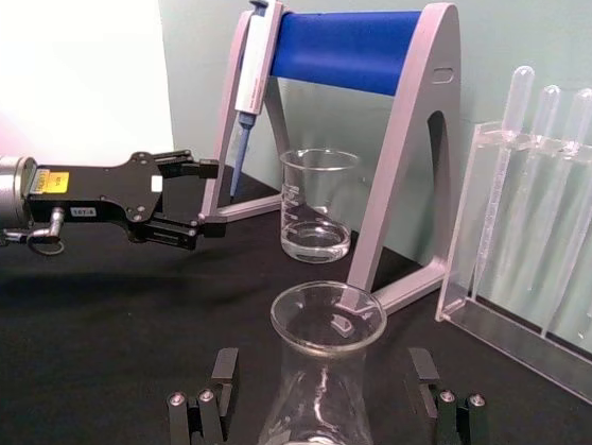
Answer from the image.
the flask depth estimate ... 15 cm
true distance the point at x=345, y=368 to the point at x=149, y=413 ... 20 cm
